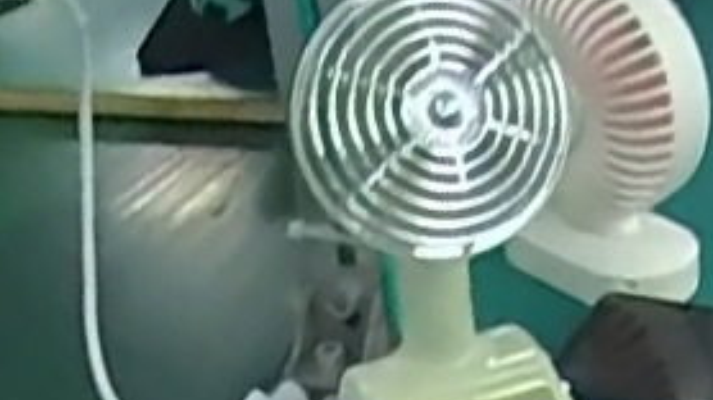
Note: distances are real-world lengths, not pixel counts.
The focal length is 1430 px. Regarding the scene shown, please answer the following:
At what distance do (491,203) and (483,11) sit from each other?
0.211 feet

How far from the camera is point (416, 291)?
535 millimetres

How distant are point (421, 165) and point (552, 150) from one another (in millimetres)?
49

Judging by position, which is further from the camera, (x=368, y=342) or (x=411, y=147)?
(x=368, y=342)

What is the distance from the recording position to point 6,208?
1026 millimetres

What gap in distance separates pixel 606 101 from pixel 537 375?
0.413ft

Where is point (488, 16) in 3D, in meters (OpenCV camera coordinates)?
(0.044, -0.061, 0.477)

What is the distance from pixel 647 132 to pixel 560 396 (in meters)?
0.126

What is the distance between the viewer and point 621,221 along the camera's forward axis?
2.101ft

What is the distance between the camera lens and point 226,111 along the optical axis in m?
0.920

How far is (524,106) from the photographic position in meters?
0.473

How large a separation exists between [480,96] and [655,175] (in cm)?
16.5

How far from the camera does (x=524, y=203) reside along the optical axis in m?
0.483

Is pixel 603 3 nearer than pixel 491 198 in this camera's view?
No

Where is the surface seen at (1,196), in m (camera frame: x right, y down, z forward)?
(-0.249, -0.002, 1.025)

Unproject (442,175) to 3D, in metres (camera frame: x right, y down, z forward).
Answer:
(0.028, -0.008, 0.469)

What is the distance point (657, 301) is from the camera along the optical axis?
61.3 cm

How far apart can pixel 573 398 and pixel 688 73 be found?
0.144 metres

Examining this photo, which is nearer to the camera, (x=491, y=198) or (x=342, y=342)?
(x=491, y=198)

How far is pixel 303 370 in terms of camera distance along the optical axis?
608 mm

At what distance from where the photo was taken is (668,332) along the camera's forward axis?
632mm
